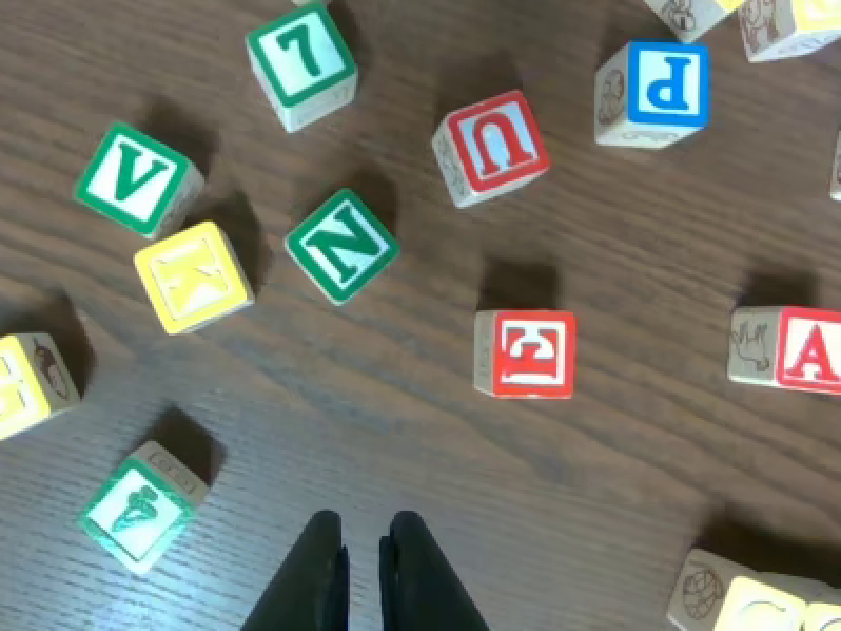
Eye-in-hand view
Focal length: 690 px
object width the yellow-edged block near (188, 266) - 1.2 inches
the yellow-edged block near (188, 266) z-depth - 9.1 inches
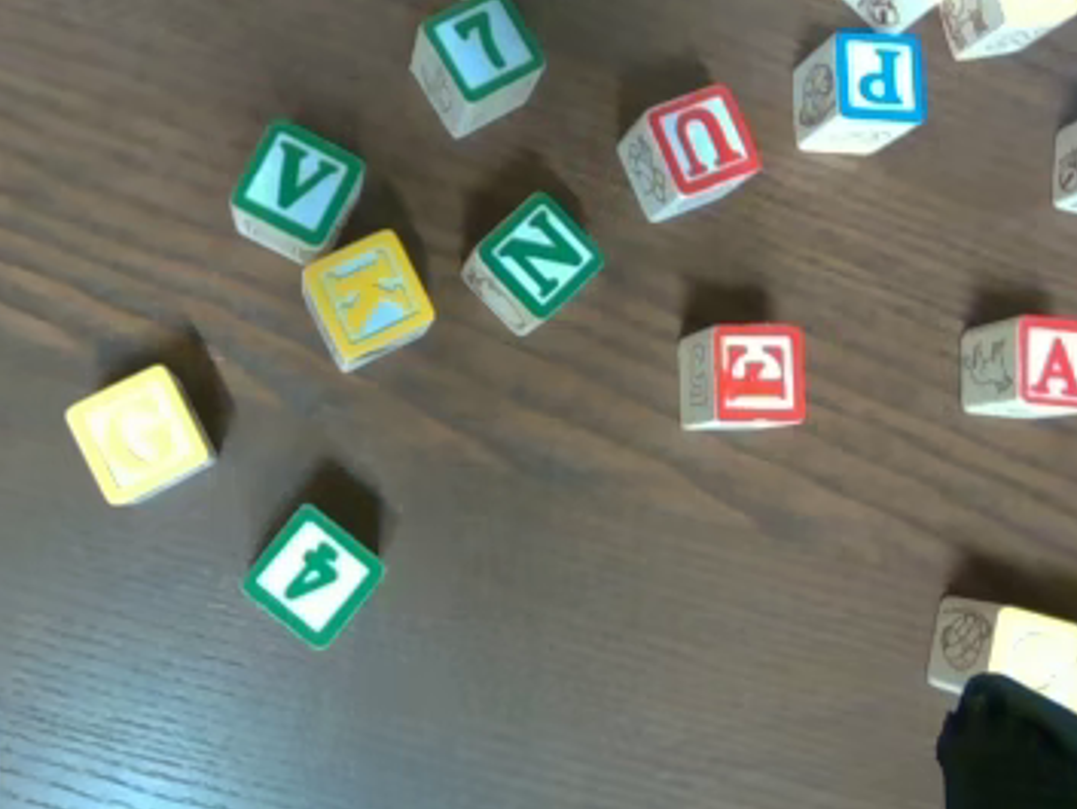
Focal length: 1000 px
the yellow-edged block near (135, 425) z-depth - 10.8 inches
